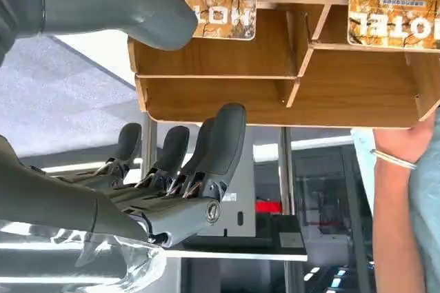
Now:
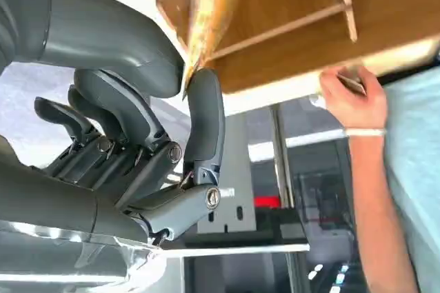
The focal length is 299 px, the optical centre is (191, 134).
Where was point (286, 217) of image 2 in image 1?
[286, 225]
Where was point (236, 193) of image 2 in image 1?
[238, 198]
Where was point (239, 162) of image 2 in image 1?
[245, 166]
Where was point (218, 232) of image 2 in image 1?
[217, 236]
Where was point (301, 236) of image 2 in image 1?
[300, 246]
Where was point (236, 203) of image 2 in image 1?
[238, 208]
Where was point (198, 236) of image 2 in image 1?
[198, 238]
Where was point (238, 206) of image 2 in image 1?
[239, 211]
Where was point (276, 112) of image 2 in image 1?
hidden
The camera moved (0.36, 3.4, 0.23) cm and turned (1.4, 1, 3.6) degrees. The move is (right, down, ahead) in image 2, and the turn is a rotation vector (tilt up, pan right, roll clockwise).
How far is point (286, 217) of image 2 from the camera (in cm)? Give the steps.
In image 1: (286, 225)
Lens distortion: small
Corrected for the turn = (286, 225) rotated by (-1.4, -1, -3.6) degrees = (287, 226)
Parallax in y = 226 - 217 = 9 px, too small to triangulate
Depth ~ 112.8 cm
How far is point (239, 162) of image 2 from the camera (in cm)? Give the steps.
In image 1: (245, 166)
Lens distortion: small
Corrected for the turn = (245, 166) rotated by (-1.4, -1, -3.6) degrees = (242, 170)
Parallax in y = 170 - 162 = 8 px, too small to triangulate
Depth ~ 111.0 cm
